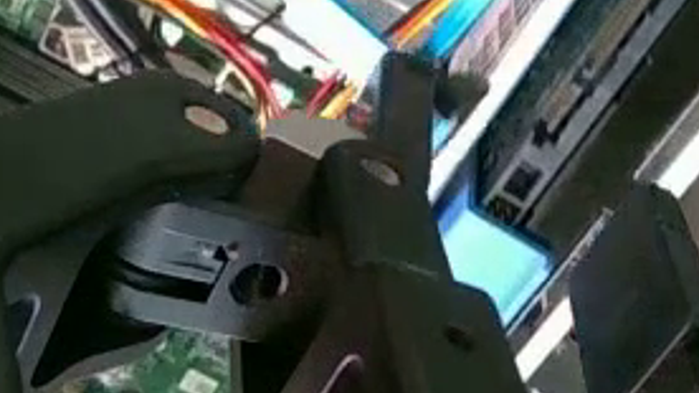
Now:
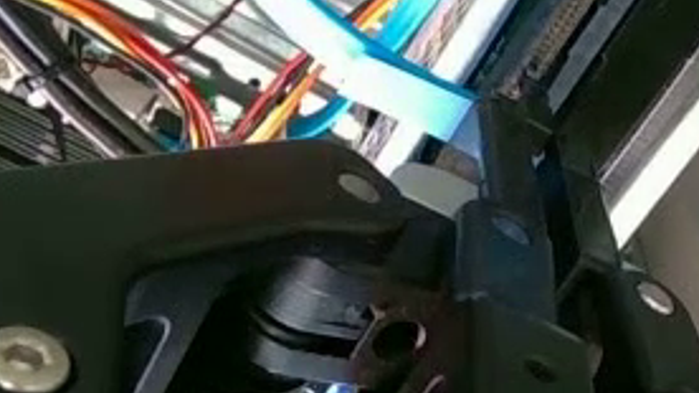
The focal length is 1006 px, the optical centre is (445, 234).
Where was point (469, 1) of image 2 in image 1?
[526, 4]
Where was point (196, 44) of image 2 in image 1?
[255, 33]
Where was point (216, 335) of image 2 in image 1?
moved
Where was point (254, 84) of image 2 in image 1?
[307, 72]
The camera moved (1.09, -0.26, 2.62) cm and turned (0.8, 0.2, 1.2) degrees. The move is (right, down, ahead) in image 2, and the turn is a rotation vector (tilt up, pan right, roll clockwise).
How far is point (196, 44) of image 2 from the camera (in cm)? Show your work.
Match in image 1: (255, 33)
Lens distortion: small
With the camera's turn undone = (255, 33) rotated by (-0.8, -0.2, -1.2) degrees = (248, 51)
Shift in x = 248 - 196 = 52 px
Pixels from centre = 248 - 445 = -197 px
Depth = (focal length * move right - pixels from centre * move ahead) / shift = (1006 * 1.09 - (-197) * 2.62) / 52 = (1096.54 - (-516.14)) / 52 = 1612.68 / 52 = 31.0 cm
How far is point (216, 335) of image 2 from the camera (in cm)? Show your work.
Match in image 1: it moved, so can't triangulate
Depth ~ 10.9 cm
